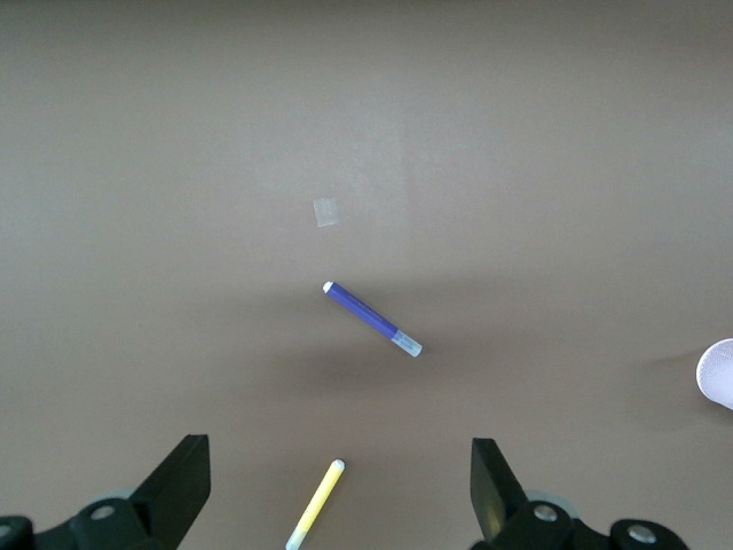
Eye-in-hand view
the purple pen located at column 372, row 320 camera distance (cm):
51.0
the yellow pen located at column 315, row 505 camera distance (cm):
53.8
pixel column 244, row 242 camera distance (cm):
50.1
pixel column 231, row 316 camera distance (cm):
51.3
